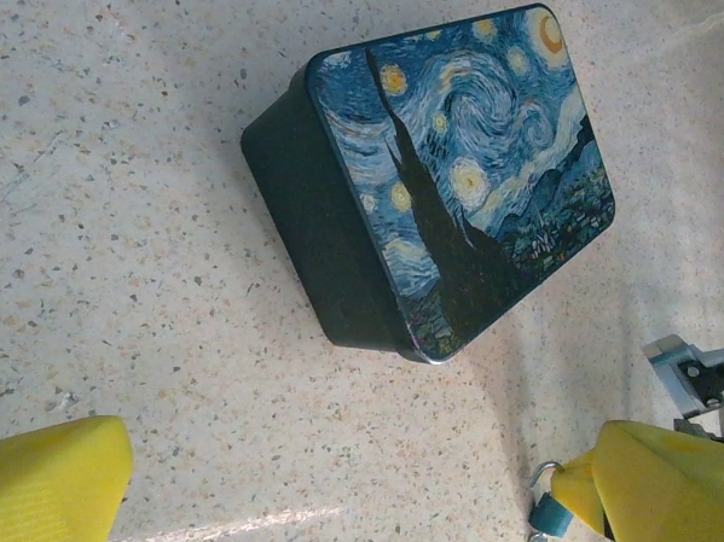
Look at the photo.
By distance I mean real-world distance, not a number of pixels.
Now find how far the spot at (x=383, y=204) is from the spot at (x=175, y=143).
Answer: Roughly 103mm.
Now find how far the spot at (x=137, y=390) is from the spot at (x=274, y=54).
Answer: Roughly 177mm.
Now find how far the spot at (x=619, y=34) is from the spot at (x=322, y=354).
Answer: Roughly 434mm.
Tell me how far into the scene the spot at (x=175, y=143) sits, measured from the camera.
Answer: 211mm from the camera.
